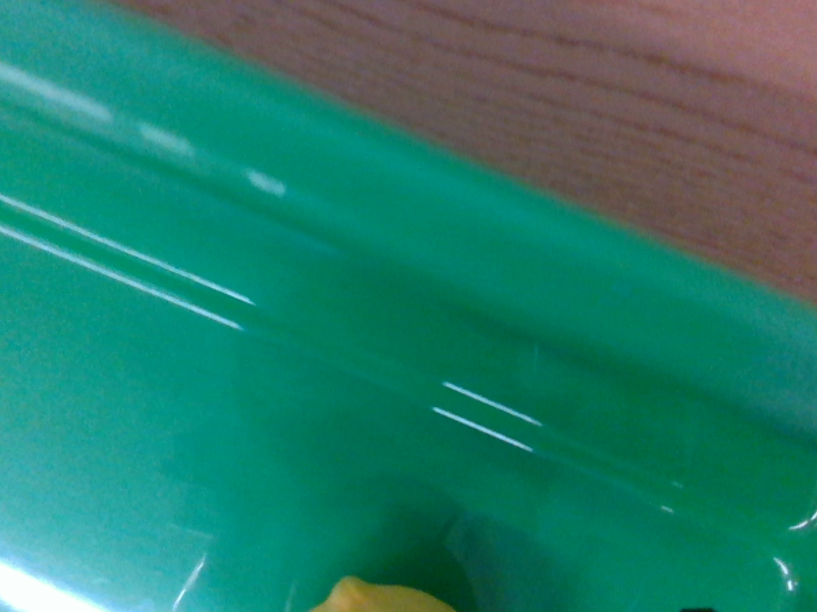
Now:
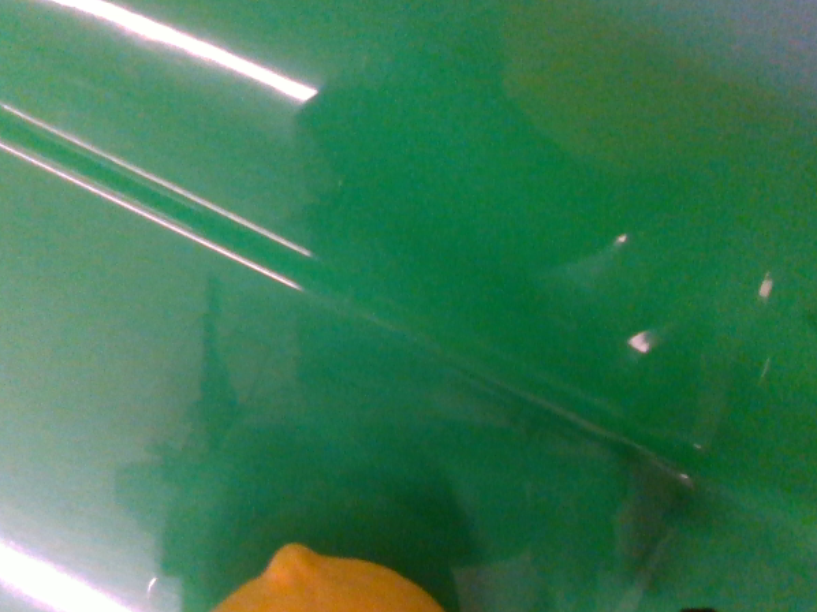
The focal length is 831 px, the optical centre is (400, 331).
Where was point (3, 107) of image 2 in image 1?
[101, 239]
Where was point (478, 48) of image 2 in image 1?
[475, 171]
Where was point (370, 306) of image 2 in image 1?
[399, 380]
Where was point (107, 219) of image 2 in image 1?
[187, 323]
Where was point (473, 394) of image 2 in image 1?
[485, 446]
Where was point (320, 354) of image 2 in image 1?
[361, 421]
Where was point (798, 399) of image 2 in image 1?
[748, 438]
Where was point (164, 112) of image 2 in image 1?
[229, 236]
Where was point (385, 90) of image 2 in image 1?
[403, 208]
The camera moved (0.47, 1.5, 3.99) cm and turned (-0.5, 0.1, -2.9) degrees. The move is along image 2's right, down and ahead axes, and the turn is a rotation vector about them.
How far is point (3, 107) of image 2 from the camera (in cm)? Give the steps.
Match in image 1: (101, 239)
Lens distortion: small
With the camera's turn undone = (101, 239) rotated by (0.5, -0.1, 2.9) degrees = (104, 217)
Parallax in y = 217 - 107 = 110 px
Pixels from centre = 217 - 331 = -114 px
Depth = (focal length × move down - pixels from centre × move ahead) / parallax = (831 × 1.5 - (-114) × 3.99) / 110 = (1246.5 - (-454.86)) / 110 = 1701.36 / 110 = 15.5 cm
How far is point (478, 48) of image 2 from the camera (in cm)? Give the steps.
Match in image 1: (475, 171)
Lens distortion: small
With the camera's turn undone = (475, 171) rotated by (0.5, -0.1, 2.9) degrees = (482, 167)
Parallax in y = 167 - 48 = 119 px
Pixels from centre = 167 - 331 = -164 px
Depth = (focal length × move down - pixels from centre × move ahead) / parallax = (831 × 1.5 - (-164) × 3.99) / 119 = (1246.5 - (-654.36)) / 119 = 1900.86 / 119 = 16.0 cm
